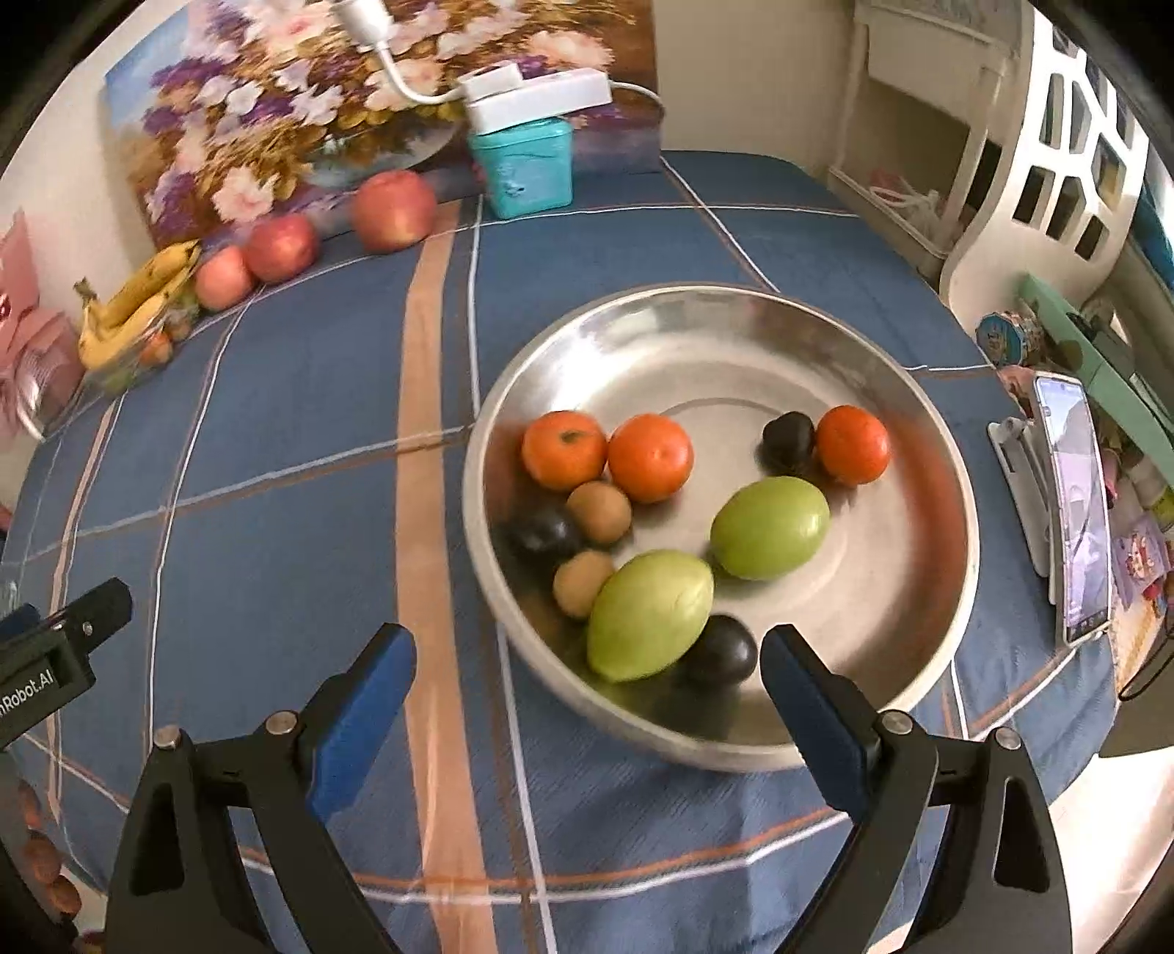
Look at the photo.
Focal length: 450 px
Direction check: does moving the orange fruit at (650,452) to the shiny round metal bowl at (882,601) mean going left or right in the image?
A: right B: left
A
Going by the picture alone, is the orange fruit at (650,452) up or down from the dark fruit at (723,657)? Select one.
A: down B: up
B
The shiny round metal bowl at (882,601) remains still. In the picture, must the orange fruit at (650,452) travel down or up to get to it?
A: up B: down
B
if the fingers only open to 3.5 inches, is the orange fruit at (650,452) narrow enough for them?
A: Yes B: No
A
